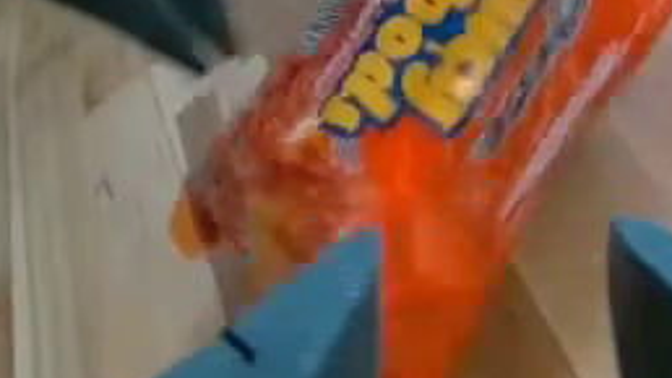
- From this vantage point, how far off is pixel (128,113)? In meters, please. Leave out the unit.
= 0.364
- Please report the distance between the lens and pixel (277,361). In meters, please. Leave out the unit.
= 0.070
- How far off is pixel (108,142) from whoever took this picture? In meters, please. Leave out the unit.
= 0.363
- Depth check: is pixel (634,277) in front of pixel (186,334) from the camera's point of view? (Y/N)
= Y.
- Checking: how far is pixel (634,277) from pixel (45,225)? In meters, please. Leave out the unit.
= 0.307
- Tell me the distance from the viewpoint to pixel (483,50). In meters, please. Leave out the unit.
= 0.177
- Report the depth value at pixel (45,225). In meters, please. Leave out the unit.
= 0.357
